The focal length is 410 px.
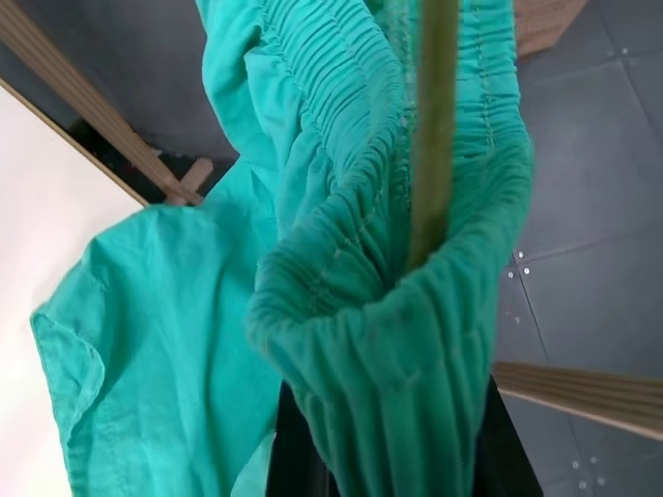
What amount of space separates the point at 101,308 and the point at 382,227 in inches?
10.90

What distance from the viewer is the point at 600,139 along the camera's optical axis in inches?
43.20

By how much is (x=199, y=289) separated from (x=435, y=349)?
0.728ft

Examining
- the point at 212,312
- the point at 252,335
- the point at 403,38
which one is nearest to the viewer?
the point at 252,335

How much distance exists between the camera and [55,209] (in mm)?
301

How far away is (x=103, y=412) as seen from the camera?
291 millimetres

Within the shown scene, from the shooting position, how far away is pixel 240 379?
29.7cm

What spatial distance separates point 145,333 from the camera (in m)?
0.28

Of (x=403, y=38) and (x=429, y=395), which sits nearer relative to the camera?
(x=429, y=395)

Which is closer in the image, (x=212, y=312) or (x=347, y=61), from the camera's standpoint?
(x=347, y=61)

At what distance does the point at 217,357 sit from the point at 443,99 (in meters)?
0.26

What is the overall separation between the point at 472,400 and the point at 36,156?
34.8cm

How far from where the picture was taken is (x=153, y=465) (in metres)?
0.28

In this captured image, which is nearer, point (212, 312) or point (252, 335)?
point (252, 335)

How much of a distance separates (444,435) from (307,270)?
0.112 feet

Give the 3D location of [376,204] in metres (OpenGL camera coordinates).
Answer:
(0.009, 0.008, -0.073)

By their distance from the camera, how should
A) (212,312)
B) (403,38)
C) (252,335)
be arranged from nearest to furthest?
(252,335), (403,38), (212,312)

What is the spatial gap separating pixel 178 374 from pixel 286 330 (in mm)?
264

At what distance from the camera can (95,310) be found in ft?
0.94

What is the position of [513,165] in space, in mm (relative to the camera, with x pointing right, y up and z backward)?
(36, 16, -78)

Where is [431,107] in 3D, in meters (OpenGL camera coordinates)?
(0.020, 0.027, -0.078)

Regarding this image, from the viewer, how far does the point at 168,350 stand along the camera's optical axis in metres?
0.28

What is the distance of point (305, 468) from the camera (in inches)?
2.41
